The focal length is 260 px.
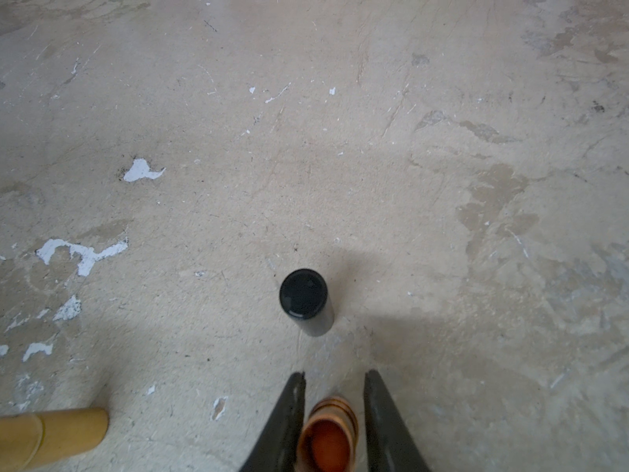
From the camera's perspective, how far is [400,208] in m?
0.171

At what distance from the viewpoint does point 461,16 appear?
0.257 m

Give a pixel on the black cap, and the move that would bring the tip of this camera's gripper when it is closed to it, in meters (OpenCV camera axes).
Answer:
[306,300], offset (-0.010, -0.026, 0.012)

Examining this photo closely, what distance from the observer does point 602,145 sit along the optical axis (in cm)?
17.3

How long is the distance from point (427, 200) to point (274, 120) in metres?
0.135

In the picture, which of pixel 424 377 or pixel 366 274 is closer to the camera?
pixel 424 377

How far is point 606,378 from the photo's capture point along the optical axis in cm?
11.8

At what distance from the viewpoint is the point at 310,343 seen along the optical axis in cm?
14.3

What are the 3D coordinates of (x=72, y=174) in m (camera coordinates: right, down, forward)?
(-0.187, -0.045, 0.219)

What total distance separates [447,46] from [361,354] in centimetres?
26.5

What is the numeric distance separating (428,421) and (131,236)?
20.5 cm

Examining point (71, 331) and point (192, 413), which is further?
point (71, 331)

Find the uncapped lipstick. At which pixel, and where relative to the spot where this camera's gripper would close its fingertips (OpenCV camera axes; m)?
[328,437], offset (-0.002, 0.009, -0.011)

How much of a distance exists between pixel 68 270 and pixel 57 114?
16.0cm

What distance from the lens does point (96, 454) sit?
135 millimetres

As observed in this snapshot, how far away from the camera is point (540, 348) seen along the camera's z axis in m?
0.127

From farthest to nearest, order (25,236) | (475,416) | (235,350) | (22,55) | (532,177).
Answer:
(22,55), (25,236), (532,177), (235,350), (475,416)

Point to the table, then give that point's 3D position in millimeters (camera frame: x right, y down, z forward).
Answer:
(487, 123), at (133, -80, 194)

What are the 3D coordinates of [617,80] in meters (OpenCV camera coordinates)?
(0.248, -0.119, 0.198)

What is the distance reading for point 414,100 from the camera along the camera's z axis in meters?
0.213
